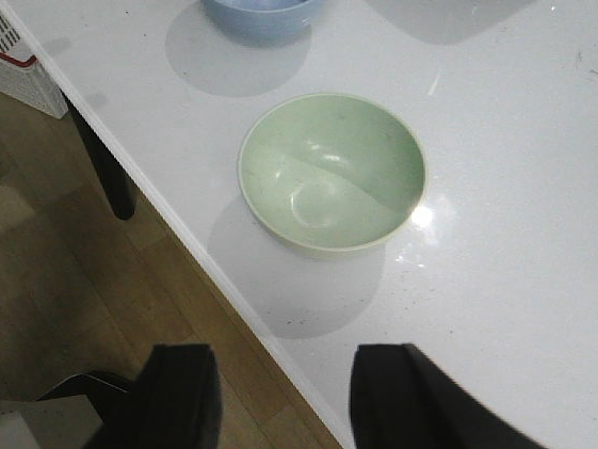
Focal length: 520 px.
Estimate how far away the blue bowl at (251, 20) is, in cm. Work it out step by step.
True span ≈ 8.7 cm
Opposite edges: (214, 21), (310, 21)
Span in pixels = 310 − 214 = 96 px
Distance from the camera = focal length × true span ÷ span in pixels = 520 × 8.7 ÷ 96 = 47.1 cm
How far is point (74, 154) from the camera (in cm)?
140.0
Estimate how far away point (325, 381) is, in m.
0.361
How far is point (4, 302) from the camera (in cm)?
122.0
